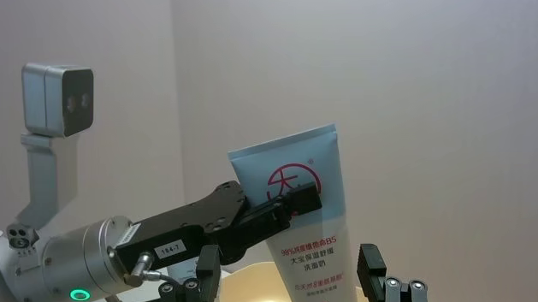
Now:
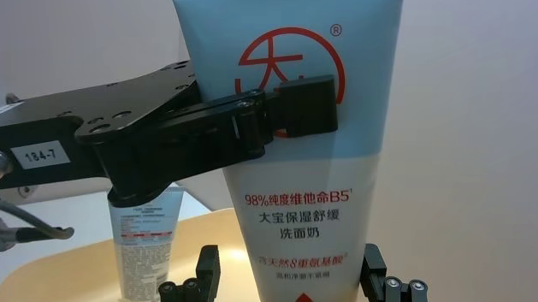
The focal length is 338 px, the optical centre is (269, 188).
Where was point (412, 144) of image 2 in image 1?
[389, 178]
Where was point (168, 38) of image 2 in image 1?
[172, 135]
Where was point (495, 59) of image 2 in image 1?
[429, 109]
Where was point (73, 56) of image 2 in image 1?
[98, 164]
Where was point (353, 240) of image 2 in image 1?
moved
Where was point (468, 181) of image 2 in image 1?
[437, 197]
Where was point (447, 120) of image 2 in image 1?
[410, 156]
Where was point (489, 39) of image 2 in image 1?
[421, 97]
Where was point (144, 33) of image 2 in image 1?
[152, 135]
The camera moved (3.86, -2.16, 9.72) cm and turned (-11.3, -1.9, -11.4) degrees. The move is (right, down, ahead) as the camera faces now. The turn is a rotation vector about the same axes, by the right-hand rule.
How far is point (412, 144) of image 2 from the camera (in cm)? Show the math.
Match in image 1: (389, 178)
Lens distortion: small
Without the rotation = (389, 178) rotated by (11.3, 1.9, 11.4) degrees = (410, 136)
Shift in y = 136 − 144 = -8 px, too small to triangulate
Depth ≈ 37.1 cm
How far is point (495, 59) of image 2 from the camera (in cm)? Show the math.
Match in image 1: (429, 109)
Lens distortion: small
Without the rotation = (429, 109) rotated by (11.3, 1.9, 11.4) degrees = (473, 71)
Shift in x = 473 − 495 = -22 px
Pixels from centre = 473 − 269 = 204 px
Depth = (focal length × move right − pixels from centre × move ahead) ÷ shift = (338 × 3.86 − 204 × 9.72) ÷ (-22) = (1304.68 − 1982.88) ÷ (-22) = -678.2 ÷ (-22) = 30.8 cm
